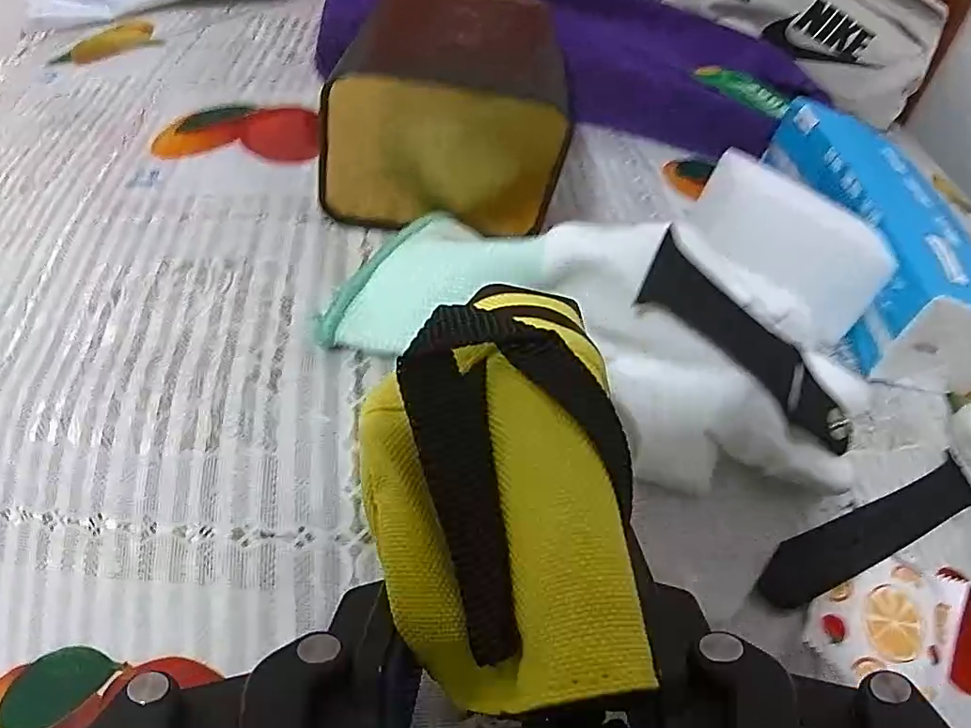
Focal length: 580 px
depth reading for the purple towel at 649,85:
0.269 m
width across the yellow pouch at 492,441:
0.042 m
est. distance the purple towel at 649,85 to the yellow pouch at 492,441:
0.261 m
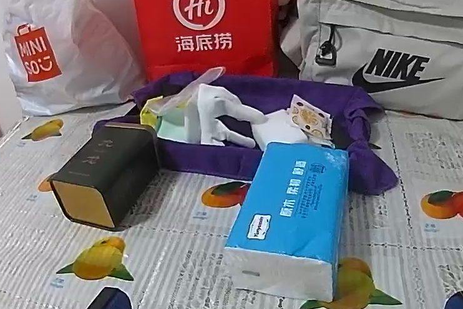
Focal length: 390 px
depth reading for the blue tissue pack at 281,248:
0.300 m
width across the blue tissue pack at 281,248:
0.088 m
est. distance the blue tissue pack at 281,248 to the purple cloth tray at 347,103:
0.325 m
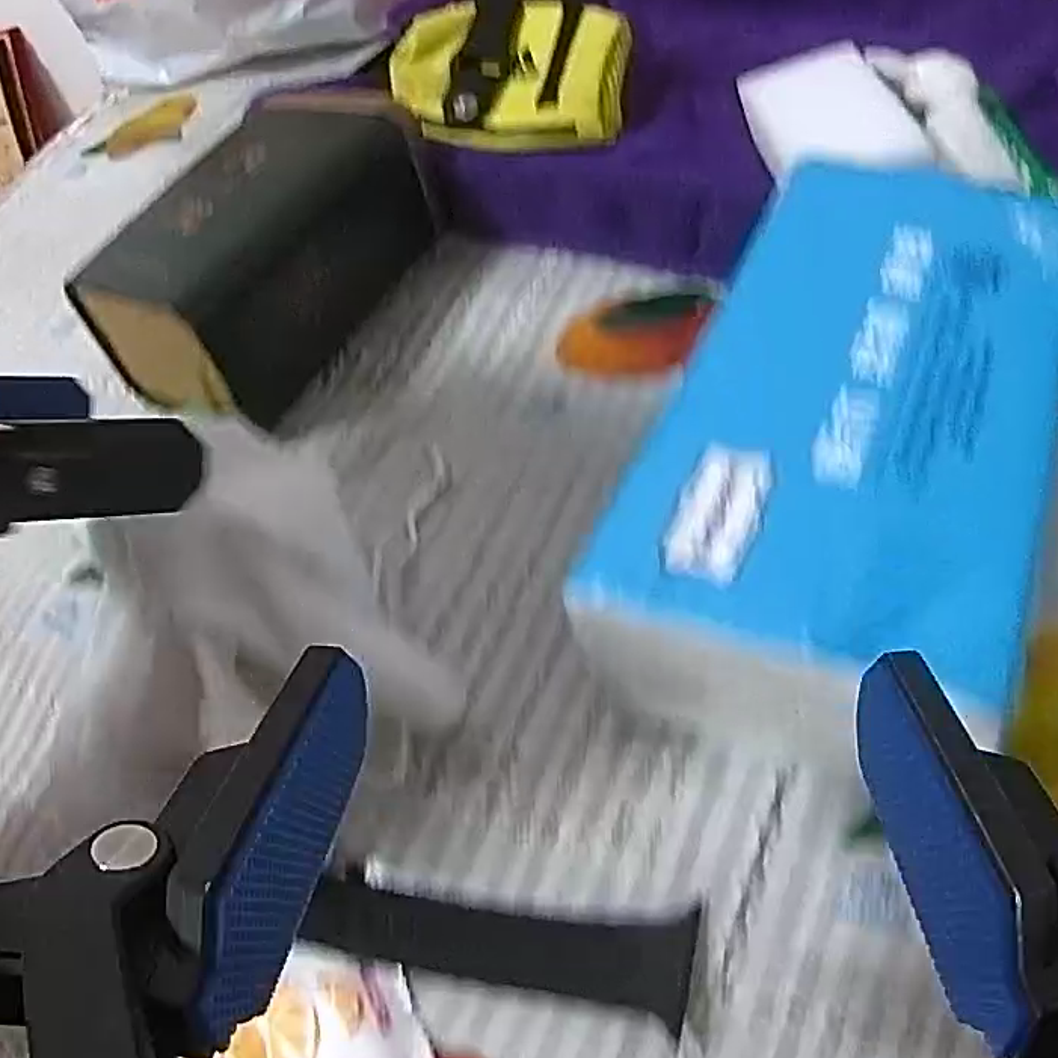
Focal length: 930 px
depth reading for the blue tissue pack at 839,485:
0.178 m
